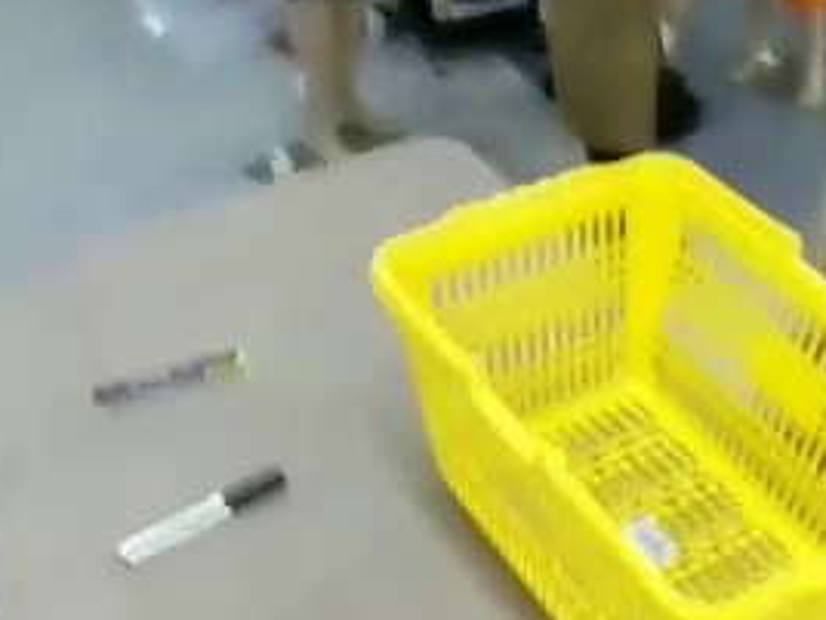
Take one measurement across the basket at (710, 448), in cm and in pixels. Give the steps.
Real span ≈ 27.6 cm
Edge pixels: (493, 541), (818, 276)
Apparent span = √((818 - 493)² + (541 - 276)²) = 419 px
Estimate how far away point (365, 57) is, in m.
3.135
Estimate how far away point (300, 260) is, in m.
1.011
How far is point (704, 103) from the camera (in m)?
3.097
